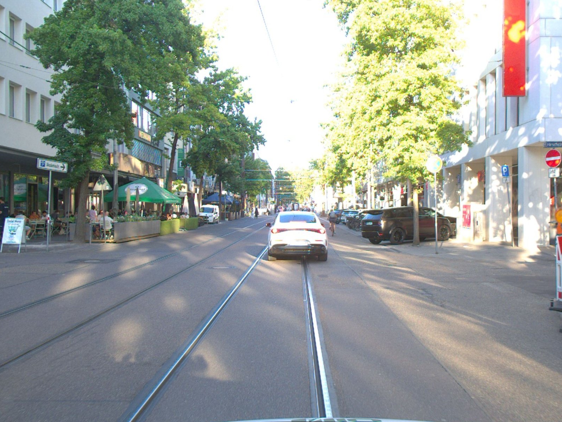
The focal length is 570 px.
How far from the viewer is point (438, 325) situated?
771 cm

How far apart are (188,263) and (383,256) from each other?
6.55m

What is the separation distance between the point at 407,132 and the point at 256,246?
27.0 ft

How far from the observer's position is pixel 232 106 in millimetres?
55890

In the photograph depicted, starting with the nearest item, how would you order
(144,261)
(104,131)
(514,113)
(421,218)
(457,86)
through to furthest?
(144,261)
(514,113)
(104,131)
(421,218)
(457,86)

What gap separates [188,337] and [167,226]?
1180 inches

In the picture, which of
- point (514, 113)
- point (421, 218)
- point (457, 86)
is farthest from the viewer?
point (457, 86)

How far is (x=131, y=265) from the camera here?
16321 mm

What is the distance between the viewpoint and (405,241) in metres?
28.7

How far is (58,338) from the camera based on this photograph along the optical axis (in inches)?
279

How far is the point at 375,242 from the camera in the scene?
92.9ft

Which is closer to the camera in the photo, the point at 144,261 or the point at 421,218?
the point at 144,261

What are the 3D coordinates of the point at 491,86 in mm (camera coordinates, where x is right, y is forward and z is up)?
(9750, 25840, 5478)

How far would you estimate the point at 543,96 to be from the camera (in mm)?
20303

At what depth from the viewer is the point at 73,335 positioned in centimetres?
718

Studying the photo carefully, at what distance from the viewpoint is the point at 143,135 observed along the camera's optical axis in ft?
163

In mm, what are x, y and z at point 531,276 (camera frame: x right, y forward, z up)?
(6059, 13455, -1521)

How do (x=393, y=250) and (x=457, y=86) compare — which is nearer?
(x=393, y=250)

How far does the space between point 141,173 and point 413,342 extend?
37.5 meters

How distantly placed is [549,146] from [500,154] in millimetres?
6946

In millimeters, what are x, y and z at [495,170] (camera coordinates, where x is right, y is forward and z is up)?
(9914, 25771, 1781)

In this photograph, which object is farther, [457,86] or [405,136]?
[457,86]

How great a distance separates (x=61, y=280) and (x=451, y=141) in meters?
18.1
